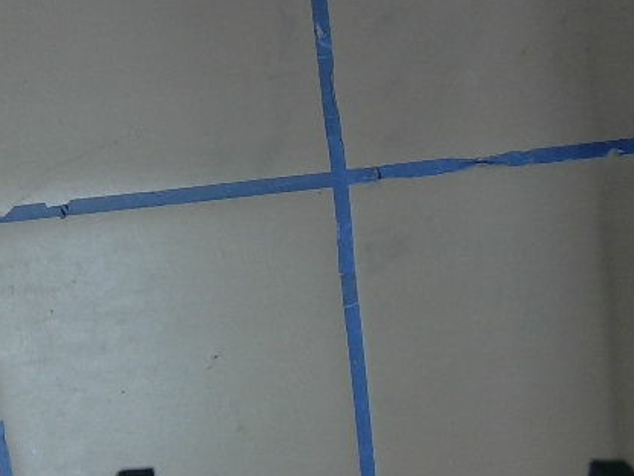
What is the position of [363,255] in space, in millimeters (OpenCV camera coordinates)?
(30, 11, 464)

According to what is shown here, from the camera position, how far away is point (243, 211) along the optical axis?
1.508ft

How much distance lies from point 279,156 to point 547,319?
207 mm

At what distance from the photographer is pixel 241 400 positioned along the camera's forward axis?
18.86 inches

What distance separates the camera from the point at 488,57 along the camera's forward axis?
44.6cm

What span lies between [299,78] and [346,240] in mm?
108

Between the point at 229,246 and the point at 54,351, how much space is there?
137mm

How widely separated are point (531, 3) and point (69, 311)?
357 mm

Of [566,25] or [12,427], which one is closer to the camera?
[566,25]

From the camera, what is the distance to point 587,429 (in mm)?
484

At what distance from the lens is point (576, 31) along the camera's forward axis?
443 mm

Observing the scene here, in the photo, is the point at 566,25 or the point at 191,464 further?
the point at 191,464

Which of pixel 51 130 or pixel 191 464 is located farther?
pixel 191 464

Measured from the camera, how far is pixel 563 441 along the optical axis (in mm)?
485

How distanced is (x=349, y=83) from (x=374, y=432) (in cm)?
23.3

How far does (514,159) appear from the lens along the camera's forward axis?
1.494 feet

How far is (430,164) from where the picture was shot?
0.456m

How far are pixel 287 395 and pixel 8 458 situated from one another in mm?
195

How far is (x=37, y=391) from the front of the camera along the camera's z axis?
1.565 ft

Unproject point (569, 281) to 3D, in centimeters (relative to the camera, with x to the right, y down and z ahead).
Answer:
(16.6, 2.9, 46.8)

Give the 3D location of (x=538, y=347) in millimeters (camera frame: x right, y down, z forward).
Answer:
(148, 73, 475)
